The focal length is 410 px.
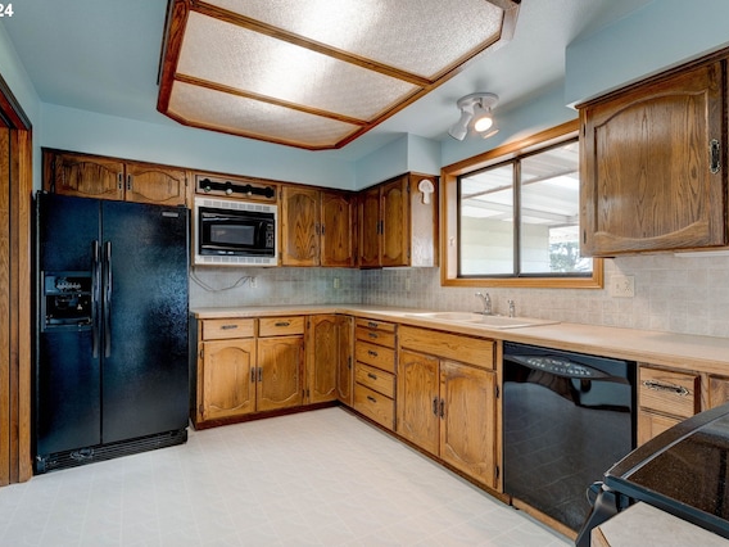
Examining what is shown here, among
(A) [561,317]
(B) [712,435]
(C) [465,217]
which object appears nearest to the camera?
(B) [712,435]

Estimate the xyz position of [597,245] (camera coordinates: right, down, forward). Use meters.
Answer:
(1.18, -0.14, 2.07)

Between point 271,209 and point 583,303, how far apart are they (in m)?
2.66

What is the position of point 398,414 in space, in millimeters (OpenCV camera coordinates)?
(247, 1017, 2964)

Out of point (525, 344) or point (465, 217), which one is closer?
point (525, 344)

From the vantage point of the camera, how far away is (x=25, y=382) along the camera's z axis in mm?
2447

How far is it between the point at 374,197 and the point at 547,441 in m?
2.66

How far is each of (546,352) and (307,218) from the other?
266 cm

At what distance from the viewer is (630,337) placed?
193 centimetres

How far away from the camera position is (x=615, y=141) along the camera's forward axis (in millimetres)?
1995

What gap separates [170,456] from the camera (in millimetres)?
2739

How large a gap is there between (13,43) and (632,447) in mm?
3531

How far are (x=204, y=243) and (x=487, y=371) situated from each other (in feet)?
8.09

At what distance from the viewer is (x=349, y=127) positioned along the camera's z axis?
316 cm

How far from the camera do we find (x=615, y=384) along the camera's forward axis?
165cm

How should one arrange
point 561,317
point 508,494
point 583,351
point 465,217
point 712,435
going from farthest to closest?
point 465,217
point 561,317
point 508,494
point 583,351
point 712,435

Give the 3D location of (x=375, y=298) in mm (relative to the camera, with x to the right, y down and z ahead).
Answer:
(119, 268, 4398)

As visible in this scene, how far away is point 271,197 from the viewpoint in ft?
12.5

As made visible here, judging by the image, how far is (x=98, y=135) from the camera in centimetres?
311

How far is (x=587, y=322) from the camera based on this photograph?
2429mm

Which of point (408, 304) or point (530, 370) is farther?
point (408, 304)

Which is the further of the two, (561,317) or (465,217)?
(465,217)

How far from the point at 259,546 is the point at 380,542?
534 mm
